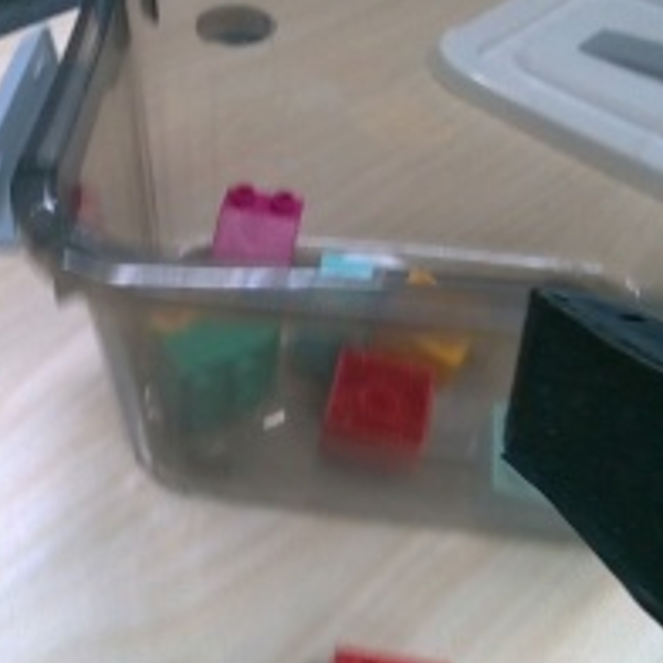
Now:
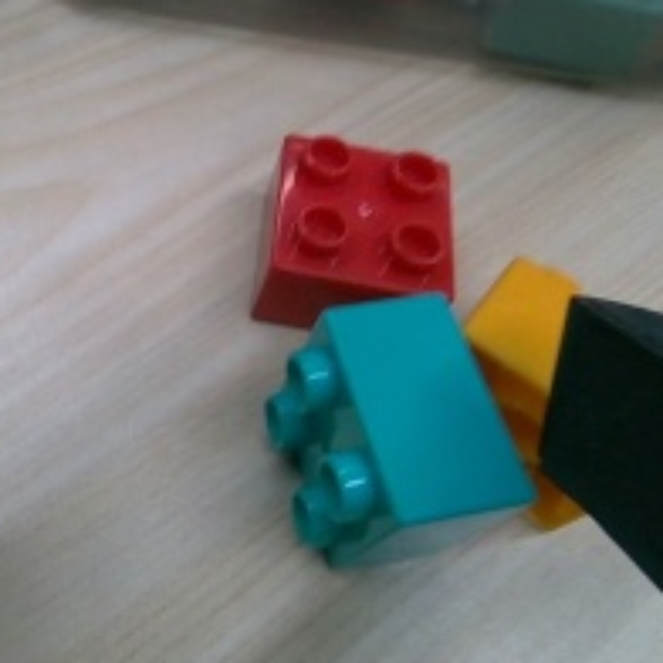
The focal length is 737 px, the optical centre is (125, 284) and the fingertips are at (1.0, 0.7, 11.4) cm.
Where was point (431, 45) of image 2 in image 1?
[437, 514]
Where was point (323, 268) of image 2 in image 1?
out of view
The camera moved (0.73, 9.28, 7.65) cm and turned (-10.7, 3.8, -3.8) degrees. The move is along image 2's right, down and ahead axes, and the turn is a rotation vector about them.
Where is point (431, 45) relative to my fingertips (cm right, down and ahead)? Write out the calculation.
Same point in image 1: (437, 514)
Lens distortion: small
Corrected for the turn = (437, 514) rotated by (10.7, -3.8, 3.8) degrees = (359, 383)
Shift in y = 383 - 45 = 338 px
Pixels from centre = 383 - 284 = 99 px
Depth = (focal length × move down - pixels from centre × move ahead) / shift = (737 × 9.28 - 99 × 7.65) / 338 = (6839.36 - 757.35) / 338 = 6082.01 / 338 = 18.0 cm
Right of the camera = (x - centre x) × depth / focal length = (431 - 125) × 18.0 / 737 = 7.5 cm
Down from the camera = (y - centre y) × depth / focal length = (45 - 284) × 18.0 / 737 = -5.8 cm
Offset = (right, down, depth) - fingertips = (7.5, -5.8, 18.0) - (1.0, 0.7, 11.4) = (6.5, -6.5, 6.6) cm
Between the fingers? no
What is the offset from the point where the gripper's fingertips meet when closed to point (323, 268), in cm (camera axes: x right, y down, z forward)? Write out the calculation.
Same point in image 1: out of view, so can't triangulate
Depth by eye ≈ 12.7 cm
Right of the camera = (x - centre x) × depth / focal length = (323 - 125) × 12.7 / 737 = 3.4 cm
Down from the camera = (y - centre y) × depth / focal length = (268 - 284) × 12.7 / 737 = -0.3 cm
Offset = (right, down, depth) - fingertips = (3.4, -0.3, 12.7) - (1.0, 0.7, 11.4) = (2.4, -1.0, 1.3) cm
Between the fingers? no
